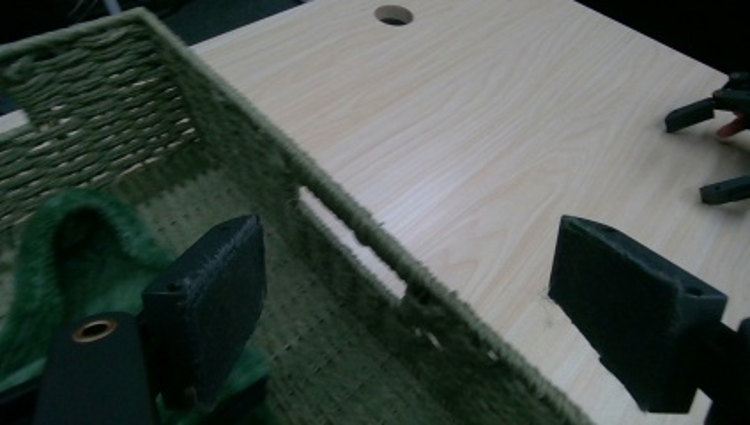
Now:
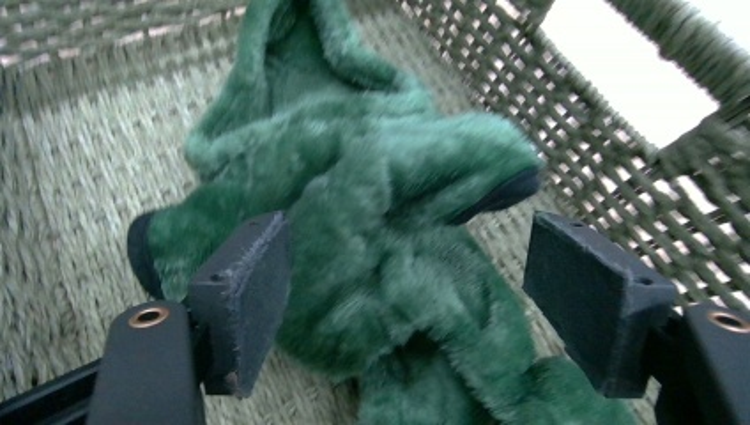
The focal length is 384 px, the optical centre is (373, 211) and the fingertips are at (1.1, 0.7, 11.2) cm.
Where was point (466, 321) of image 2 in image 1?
out of view
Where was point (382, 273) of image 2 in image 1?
out of view
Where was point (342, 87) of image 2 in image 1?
[149, 272]
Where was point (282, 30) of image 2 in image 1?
[79, 236]
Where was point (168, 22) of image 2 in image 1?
out of view
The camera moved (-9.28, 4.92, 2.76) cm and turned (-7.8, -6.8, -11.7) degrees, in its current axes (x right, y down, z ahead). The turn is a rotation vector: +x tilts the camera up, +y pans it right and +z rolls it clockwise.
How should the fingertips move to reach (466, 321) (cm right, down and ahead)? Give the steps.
Same point in image 1: out of view, so can't triangulate
Depth ≈ 14.9 cm
Right of the camera = (x - centre x) * depth / focal length = (466 - 373) * 14.9 / 384 = 3.6 cm
Down from the camera = (y - centre y) * depth / focal length = (321 - 211) * 14.9 / 384 = 4.3 cm
From the fingertips = (right, down, depth) - fingertips = (3.6, 4.3, 14.9) - (1.1, 0.7, 11.2) = (2.5, 3.6, 3.7) cm
Between the fingers? no
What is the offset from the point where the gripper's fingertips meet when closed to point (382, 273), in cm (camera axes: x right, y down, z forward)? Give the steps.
Same point in image 1: out of view, so can't triangulate
Depth ≈ 14.8 cm
Right of the camera = (x - centre x) * depth / focal length = (382 - 373) * 14.8 / 384 = 0.3 cm
Down from the camera = (y - centre y) * depth / focal length = (273 - 211) * 14.8 / 384 = 2.4 cm
From the fingertips = (right, down, depth) - fingertips = (0.3, 2.4, 14.8) - (1.1, 0.7, 11.2) = (-0.8, 1.7, 3.6) cm
Between the fingers? no
